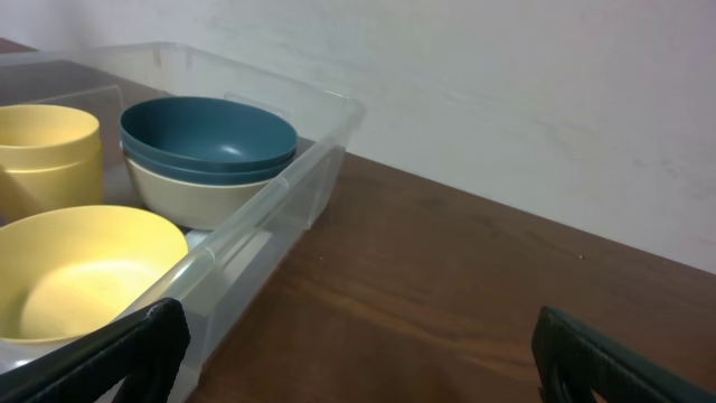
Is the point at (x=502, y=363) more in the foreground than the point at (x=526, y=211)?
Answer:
Yes
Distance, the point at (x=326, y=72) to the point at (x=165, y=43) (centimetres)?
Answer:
About 24.0 centimeters
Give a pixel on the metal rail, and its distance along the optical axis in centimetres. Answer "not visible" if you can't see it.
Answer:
not visible
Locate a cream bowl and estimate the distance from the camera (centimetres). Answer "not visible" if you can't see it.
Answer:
(x=191, y=193), 31.1 centimeters
